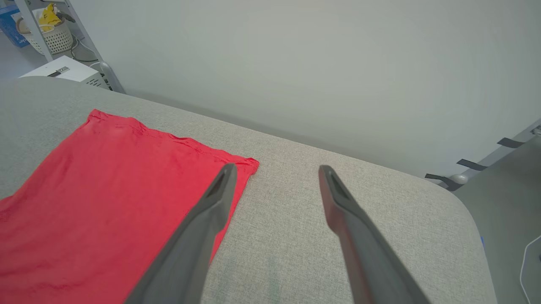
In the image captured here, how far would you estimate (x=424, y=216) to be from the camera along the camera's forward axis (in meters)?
0.33

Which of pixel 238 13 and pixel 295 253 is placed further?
pixel 238 13

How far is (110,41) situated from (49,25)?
875 mm

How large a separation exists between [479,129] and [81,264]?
72.4 cm

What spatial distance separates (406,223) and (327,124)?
311 mm

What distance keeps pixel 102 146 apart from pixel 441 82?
2.047 feet

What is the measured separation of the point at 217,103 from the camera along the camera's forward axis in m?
0.66

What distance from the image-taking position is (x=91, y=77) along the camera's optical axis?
80.1 centimetres

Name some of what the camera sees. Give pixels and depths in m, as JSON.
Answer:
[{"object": "bare pale wall", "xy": [296, 63], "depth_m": 0.462}]

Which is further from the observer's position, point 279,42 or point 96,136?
point 279,42

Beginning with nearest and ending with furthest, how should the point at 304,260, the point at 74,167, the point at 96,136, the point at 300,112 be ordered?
the point at 304,260 → the point at 74,167 → the point at 96,136 → the point at 300,112

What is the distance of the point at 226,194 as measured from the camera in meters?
0.09

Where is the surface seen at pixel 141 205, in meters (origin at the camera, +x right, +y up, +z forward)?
(-0.182, -0.077, 0.290)

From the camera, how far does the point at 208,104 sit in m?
0.68

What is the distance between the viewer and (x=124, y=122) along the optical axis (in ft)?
1.27

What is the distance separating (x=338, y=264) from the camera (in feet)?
0.88

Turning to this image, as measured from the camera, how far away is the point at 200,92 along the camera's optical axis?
65.0 centimetres

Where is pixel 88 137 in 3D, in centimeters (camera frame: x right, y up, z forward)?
(-32.1, 2.4, 35.7)
